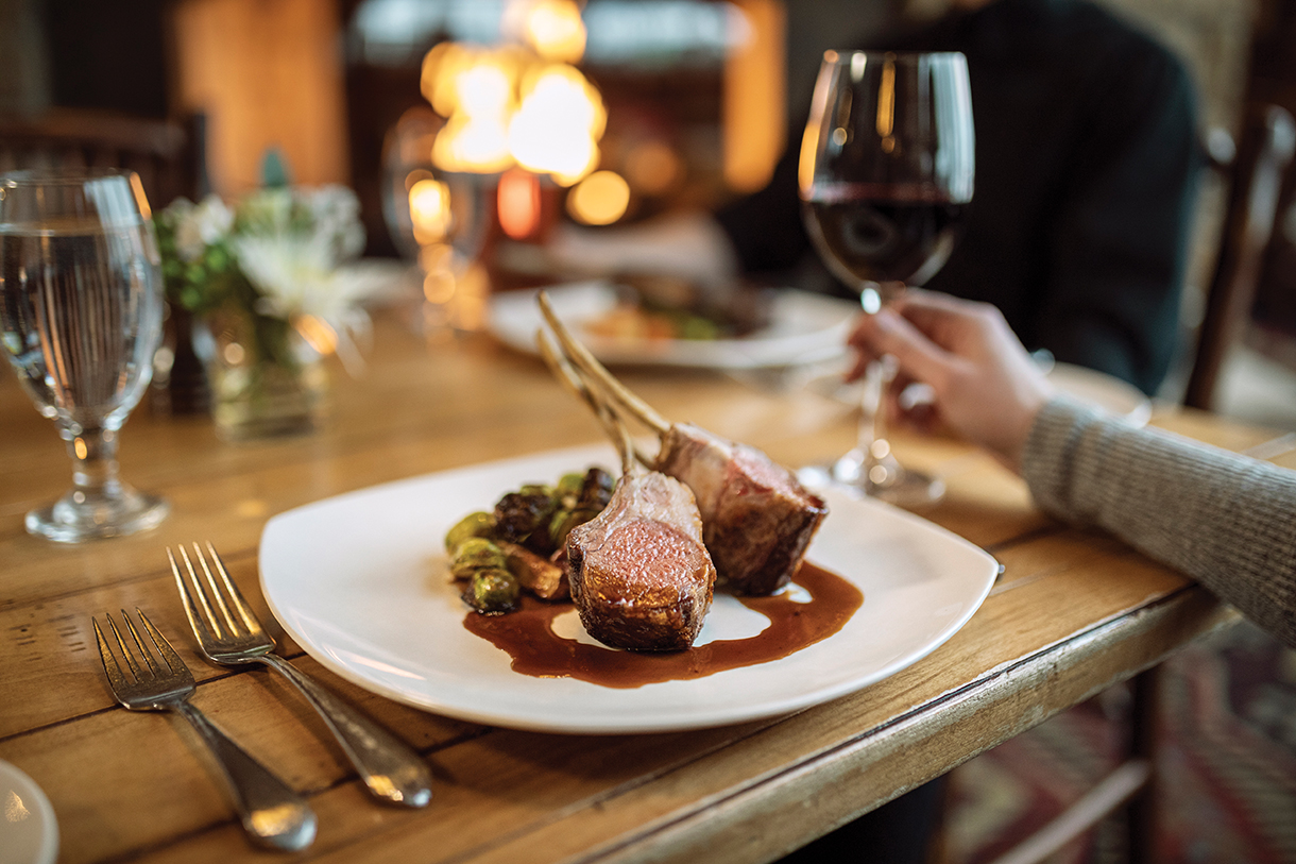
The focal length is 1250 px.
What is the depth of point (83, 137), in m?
1.08
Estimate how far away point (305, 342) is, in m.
0.72
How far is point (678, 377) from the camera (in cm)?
87.6
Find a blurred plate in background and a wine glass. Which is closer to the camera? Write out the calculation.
Blurred plate in background: pixel (754, 351), depth ≈ 87.2 cm
Wine glass: pixel (884, 206), depth ≈ 61.6 cm
Comparison: 61.6 < 87.2
Closer to the camera: wine glass
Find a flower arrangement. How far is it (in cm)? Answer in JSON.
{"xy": [269, 298], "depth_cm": 68.7}
